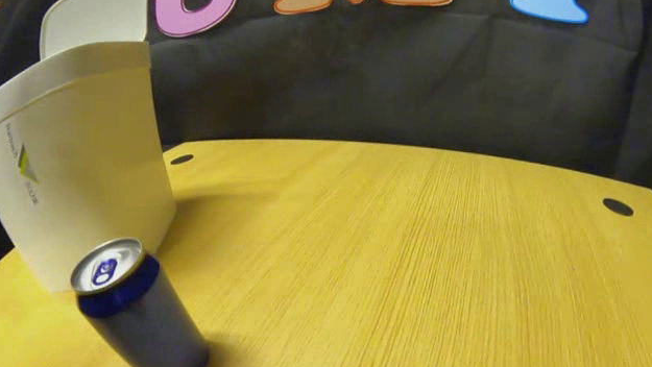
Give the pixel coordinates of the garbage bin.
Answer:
(72,175)

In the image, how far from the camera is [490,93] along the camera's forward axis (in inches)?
23.77

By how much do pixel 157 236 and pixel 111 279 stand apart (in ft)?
0.78

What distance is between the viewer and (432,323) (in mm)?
222

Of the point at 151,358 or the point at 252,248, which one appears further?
the point at 252,248

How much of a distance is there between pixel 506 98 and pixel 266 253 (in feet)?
1.83

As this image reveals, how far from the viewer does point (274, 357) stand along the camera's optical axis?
205mm

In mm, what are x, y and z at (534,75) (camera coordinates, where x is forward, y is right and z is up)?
(553, 376, 273)

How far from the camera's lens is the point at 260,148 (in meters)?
0.71

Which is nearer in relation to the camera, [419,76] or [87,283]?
[87,283]

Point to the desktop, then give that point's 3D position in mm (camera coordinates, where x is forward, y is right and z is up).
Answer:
(442,274), at (275, 102, -86)

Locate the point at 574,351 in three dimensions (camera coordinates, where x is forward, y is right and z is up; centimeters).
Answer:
(17.4, 18.3, -12.5)

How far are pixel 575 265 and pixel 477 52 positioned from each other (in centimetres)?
49.1

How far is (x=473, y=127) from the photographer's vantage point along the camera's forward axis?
25.51 inches

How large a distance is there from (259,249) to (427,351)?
0.20 m

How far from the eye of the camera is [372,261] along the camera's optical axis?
0.30 meters

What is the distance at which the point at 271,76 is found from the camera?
0.74 m

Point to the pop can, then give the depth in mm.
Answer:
[142, 314], 153 mm

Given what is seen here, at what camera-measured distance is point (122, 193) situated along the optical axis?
291mm

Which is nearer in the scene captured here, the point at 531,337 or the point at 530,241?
the point at 531,337
